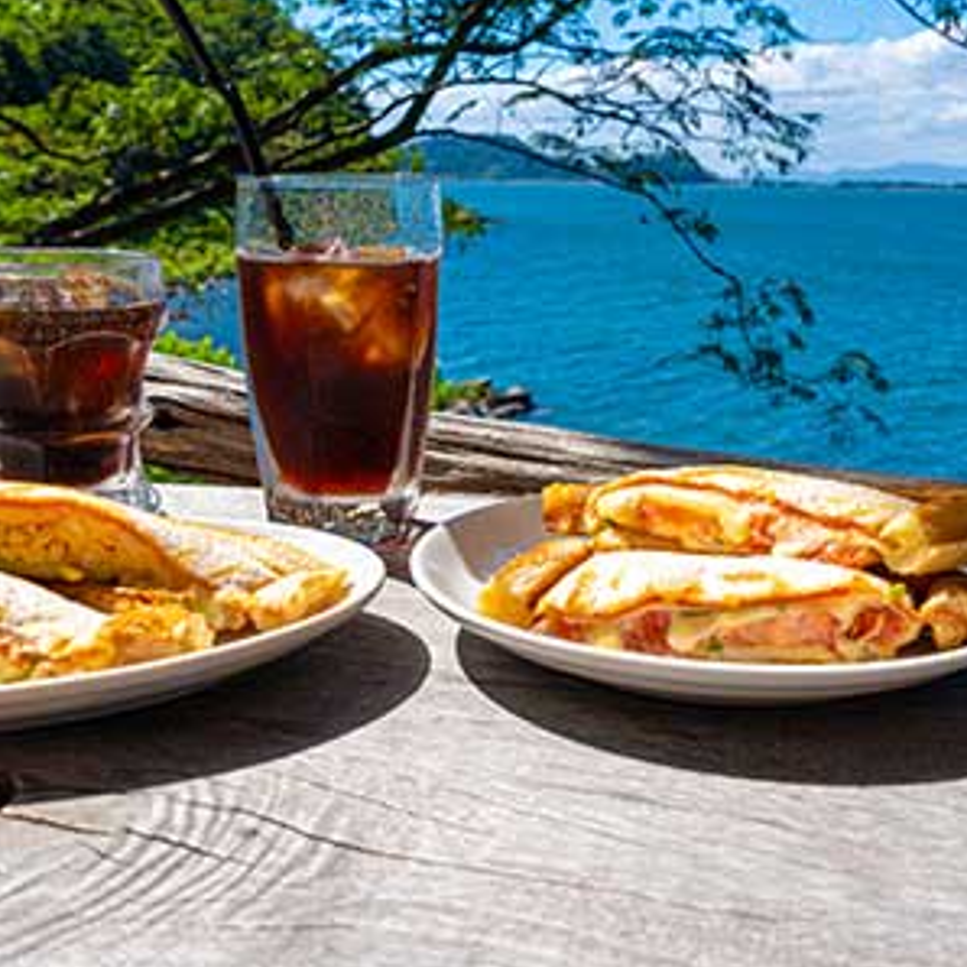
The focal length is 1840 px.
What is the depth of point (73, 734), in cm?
51.5
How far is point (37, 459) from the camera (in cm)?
72.2
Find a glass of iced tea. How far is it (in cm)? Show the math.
Position in the image: (339, 342)
Edges: (335, 176), (345, 533)
Apparent size = √((345 - 335)² + (533 - 176)²) = 357 px
Actual size ≈ 14.1 cm
Depth = focal length · actual size / apparent size = 1840 · 14.1 / 357 = 72.7 cm
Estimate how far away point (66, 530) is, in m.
0.544
